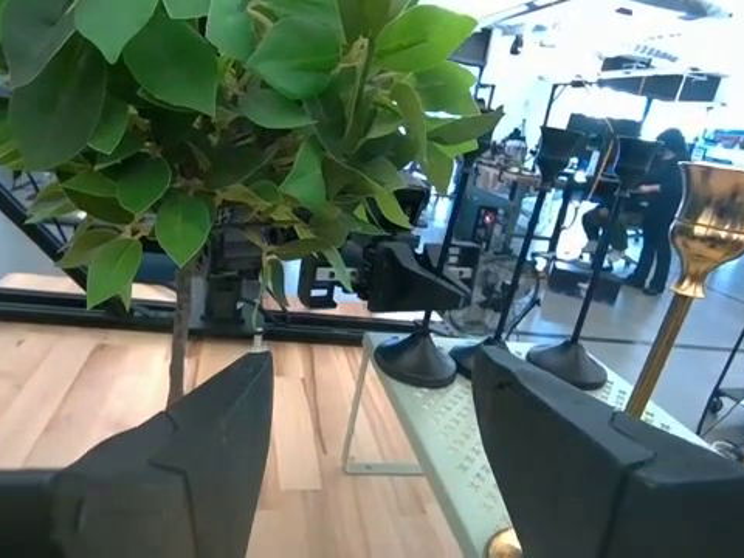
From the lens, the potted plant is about 180 millimetres away.
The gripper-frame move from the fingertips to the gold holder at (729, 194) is 120 millimetres right, 25 millimetres up and 67 millimetres forward.
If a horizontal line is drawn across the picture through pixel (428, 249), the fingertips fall below it.
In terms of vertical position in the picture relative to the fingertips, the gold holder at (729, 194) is further up.
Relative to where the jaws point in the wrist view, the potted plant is 38 millimetres up.
